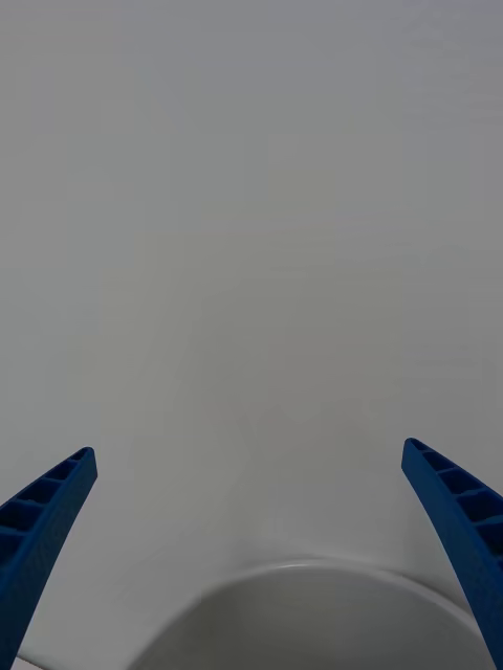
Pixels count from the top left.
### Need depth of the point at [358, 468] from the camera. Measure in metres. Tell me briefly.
From the viewpoint of this photo, the point at [358, 468] is 0.230 metres away.

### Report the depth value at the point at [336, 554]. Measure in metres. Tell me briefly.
The point at [336, 554] lies at roughly 0.241 metres from the camera.

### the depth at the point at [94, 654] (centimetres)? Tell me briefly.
The point at [94, 654] has a depth from the camera of 32.7 centimetres.

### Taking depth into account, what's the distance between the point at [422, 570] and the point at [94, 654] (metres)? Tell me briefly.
The real-world distance between the point at [422, 570] and the point at [94, 654] is approximately 0.273 metres.

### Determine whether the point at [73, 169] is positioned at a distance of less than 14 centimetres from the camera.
No.

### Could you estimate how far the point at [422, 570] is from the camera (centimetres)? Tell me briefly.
From the viewpoint of this photo, the point at [422, 570] is 22.7 centimetres away.

